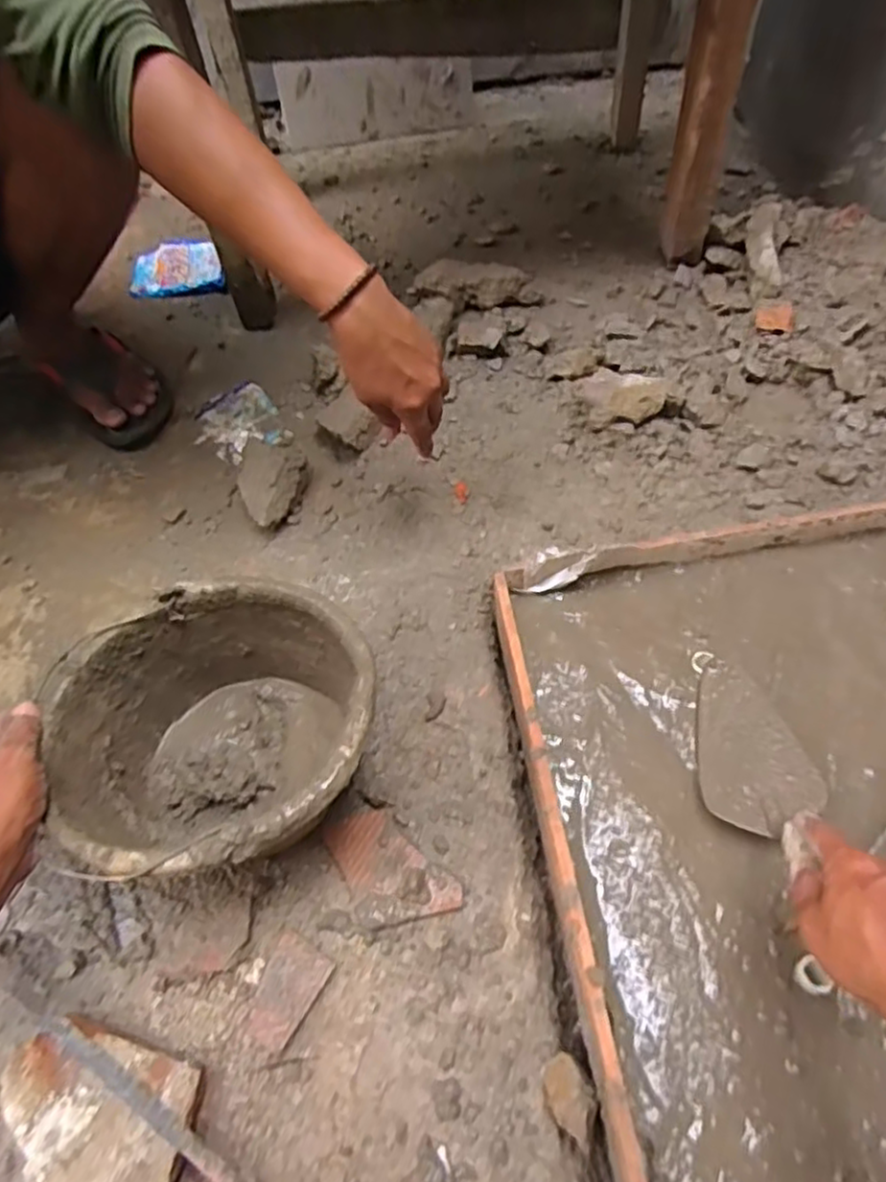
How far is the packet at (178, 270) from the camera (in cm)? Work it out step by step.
Endpoints: (129, 285), (226, 278)
Physical size ≈ 14.6 cm
Apparent size = √((226 - 129)² + (285 - 278)²) = 97 px
Focal length ≈ 690 px
Depth = focal length × physical size / apparent size = 690 × 14.6 / 97 = 103.9 cm
